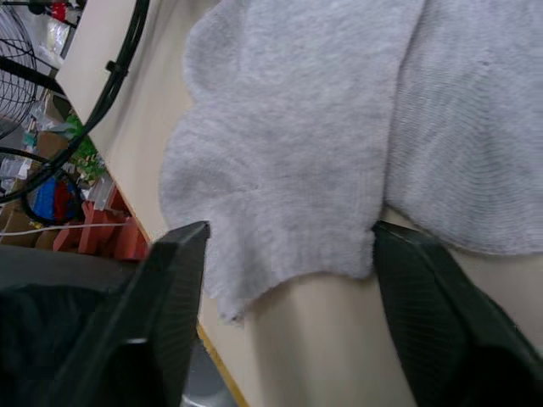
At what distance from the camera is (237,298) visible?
11.3 centimetres

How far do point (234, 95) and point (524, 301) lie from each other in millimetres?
108

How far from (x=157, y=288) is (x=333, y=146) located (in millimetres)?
63

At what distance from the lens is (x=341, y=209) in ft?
0.324

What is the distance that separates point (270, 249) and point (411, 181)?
0.153 ft

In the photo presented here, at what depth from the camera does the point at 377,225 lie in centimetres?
9.4

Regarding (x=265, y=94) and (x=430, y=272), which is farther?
(x=265, y=94)

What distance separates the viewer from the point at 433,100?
89mm

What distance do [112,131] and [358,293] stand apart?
9.57 inches

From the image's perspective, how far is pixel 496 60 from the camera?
0.082 m

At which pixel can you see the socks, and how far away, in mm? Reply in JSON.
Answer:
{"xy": [296, 145], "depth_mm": 105}

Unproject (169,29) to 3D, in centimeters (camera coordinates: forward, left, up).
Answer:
(23.2, 7.3, 12.1)

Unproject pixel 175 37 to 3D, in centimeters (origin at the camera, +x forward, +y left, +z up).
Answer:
(22.3, 6.6, 11.0)

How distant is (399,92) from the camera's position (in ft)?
0.309

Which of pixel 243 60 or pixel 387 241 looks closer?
pixel 387 241

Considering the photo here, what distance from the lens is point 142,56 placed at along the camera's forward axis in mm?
255

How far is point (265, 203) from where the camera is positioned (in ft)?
0.361
